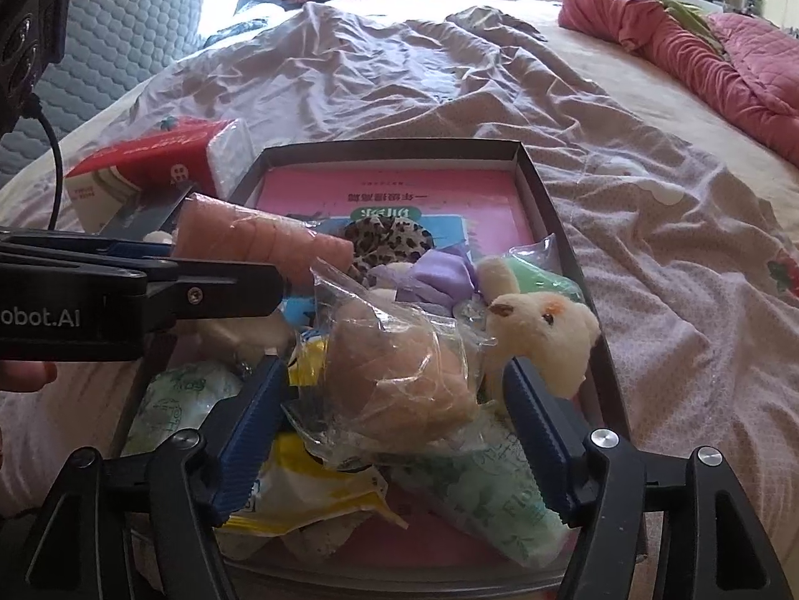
Query: In the camera's view, which way would the pink bagged roll need to slide to line up with the tan bagged bun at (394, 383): right or left? Answer in JSON.
Result: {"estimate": "right"}
Query: Suppose a tracker confused the two and placed the tan bagged bun at the pink bagged roll's location. In the image, is its error toward the left or right? Answer in JSON.
Result: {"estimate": "left"}
